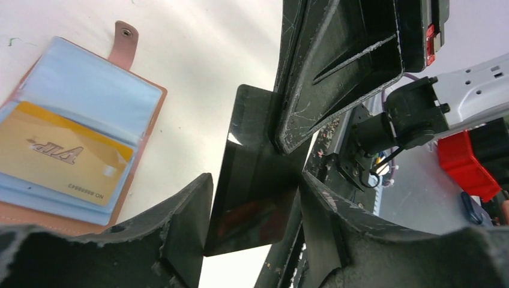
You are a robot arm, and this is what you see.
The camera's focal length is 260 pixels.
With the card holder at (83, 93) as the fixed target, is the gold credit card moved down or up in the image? up
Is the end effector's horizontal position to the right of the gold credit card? yep
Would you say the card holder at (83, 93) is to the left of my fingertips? yep
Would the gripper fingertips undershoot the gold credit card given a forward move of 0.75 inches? yep
